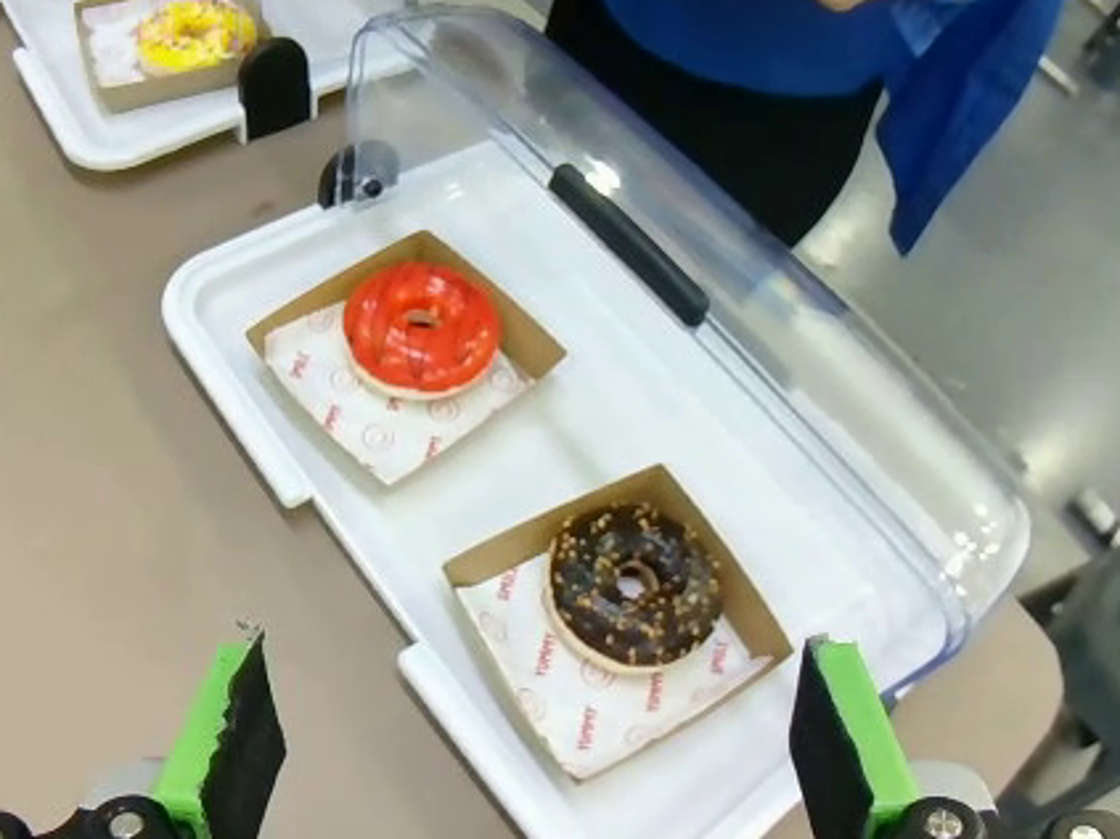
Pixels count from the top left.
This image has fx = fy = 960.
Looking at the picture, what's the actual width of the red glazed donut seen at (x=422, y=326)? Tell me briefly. It's about 8.9 cm across.
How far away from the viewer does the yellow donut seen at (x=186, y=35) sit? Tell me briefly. Its depth is about 68.1 cm.
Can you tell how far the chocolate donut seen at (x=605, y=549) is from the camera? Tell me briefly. Looks like 49.2 cm.
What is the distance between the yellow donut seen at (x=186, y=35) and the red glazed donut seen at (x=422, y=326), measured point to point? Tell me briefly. Straight line: 34.2 cm.
